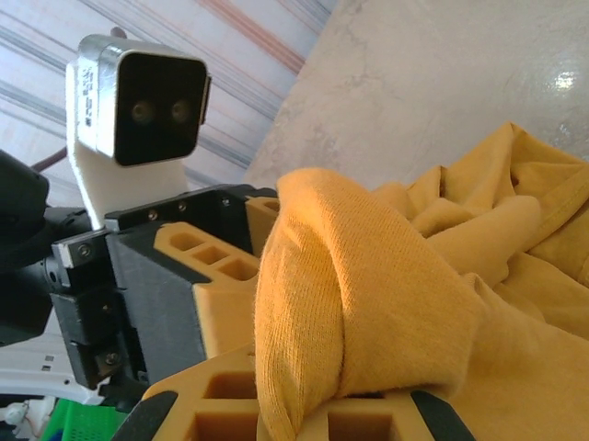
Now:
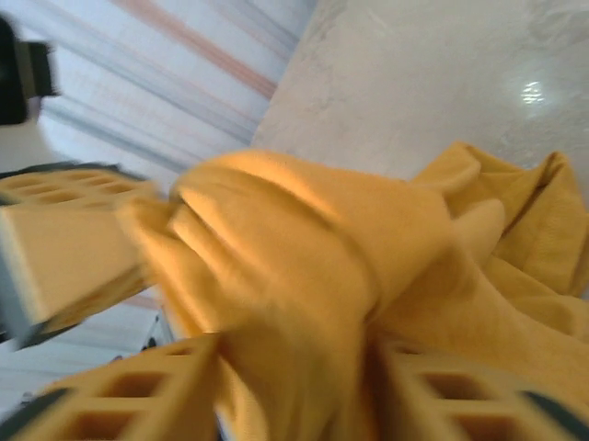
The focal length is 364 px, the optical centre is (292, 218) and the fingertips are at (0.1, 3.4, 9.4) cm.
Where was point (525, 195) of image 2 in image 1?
[586, 190]
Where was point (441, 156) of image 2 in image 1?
[491, 142]
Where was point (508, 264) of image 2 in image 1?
[555, 268]
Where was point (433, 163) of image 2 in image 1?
[481, 148]
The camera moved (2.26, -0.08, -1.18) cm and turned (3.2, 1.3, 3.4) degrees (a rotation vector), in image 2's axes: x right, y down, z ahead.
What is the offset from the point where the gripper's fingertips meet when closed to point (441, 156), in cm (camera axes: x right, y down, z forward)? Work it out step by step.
Match in image 1: (491, 142)
Lens distortion: small
Without the rotation = (491, 142) rotated by (-3.2, -1.3, -3.4) degrees = (474, 153)
Shift in x = 474 - 441 = 33 px
Pixels from centre = 474 - 292 = 182 px
Depth = (focal length * move right - pixels from centre * move ahead) / shift = (364 * 2.26 - 182 * (-1.18)) / 33 = (822.64 - (-214.76)) / 33 = 1037.4 / 33 = 31.4 cm
Right of the camera = (x - centre x) * depth / focal length = (441 - 292) * 31.4 / 364 = 12.9 cm
Down from the camera = (y - centre y) * depth / focal length = (156 - 218) * 31.4 / 364 = -5.3 cm
Offset = (right, down, depth) - fingertips = (12.9, -5.3, 31.4) - (0.1, 3.4, 9.4) = (12.8, -8.7, 22.0) cm
Between the fingers? no
